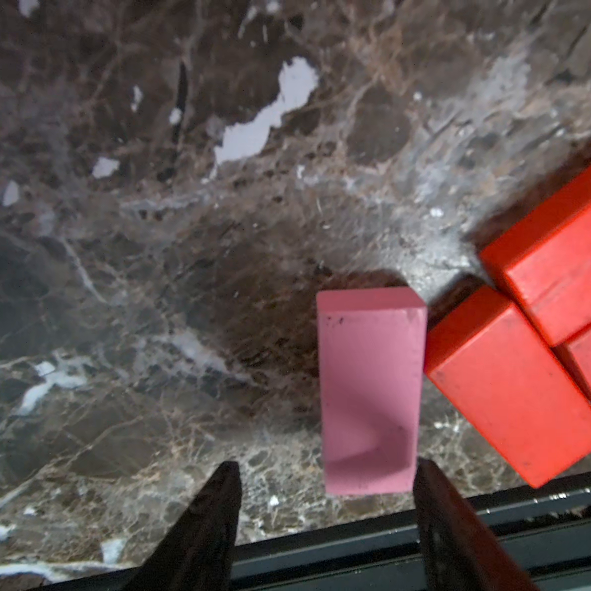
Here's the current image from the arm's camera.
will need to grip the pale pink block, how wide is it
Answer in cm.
2.8
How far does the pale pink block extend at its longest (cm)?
6.0
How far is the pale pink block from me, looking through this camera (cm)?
8.5
